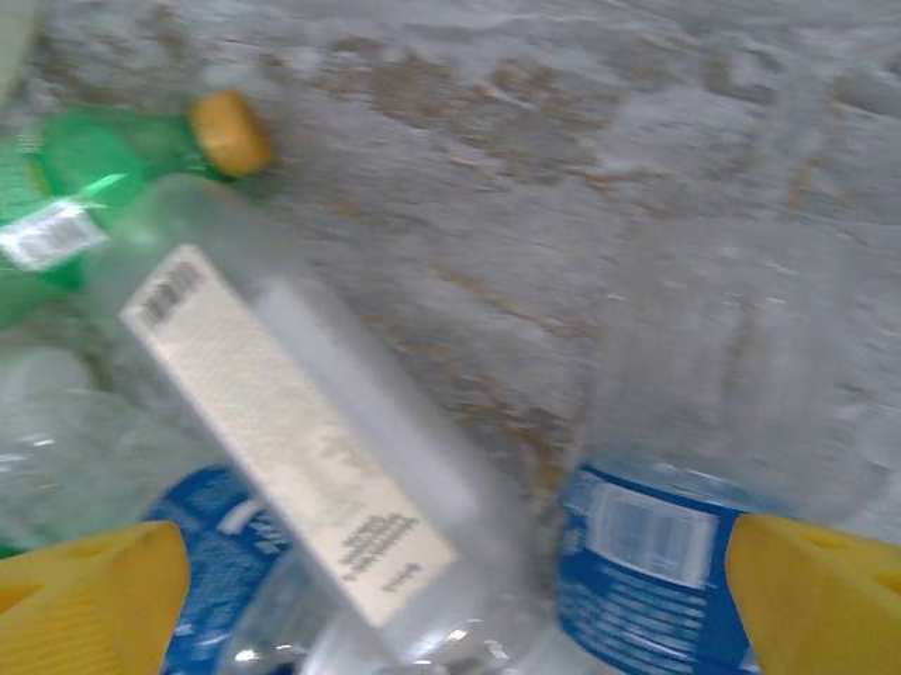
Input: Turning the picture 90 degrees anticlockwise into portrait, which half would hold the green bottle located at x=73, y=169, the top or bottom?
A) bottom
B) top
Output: A)
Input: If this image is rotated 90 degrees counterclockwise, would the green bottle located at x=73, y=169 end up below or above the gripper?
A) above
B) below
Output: B)
